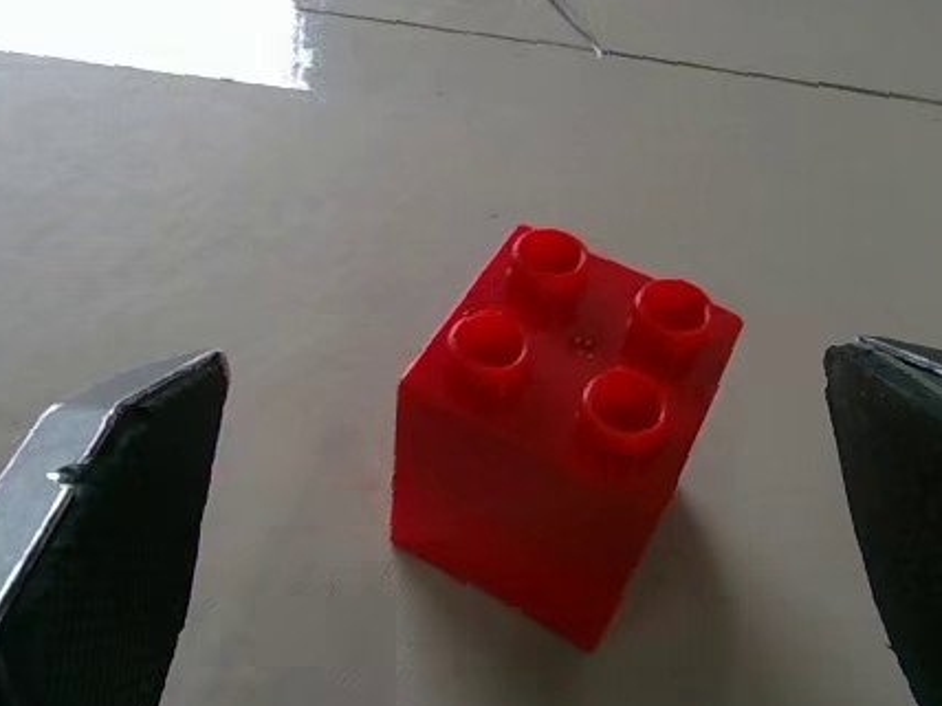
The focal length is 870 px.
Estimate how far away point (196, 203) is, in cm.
16.2
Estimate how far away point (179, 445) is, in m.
0.09
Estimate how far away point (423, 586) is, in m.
0.12
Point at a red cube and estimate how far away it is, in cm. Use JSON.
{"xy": [566, 399], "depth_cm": 10.4}
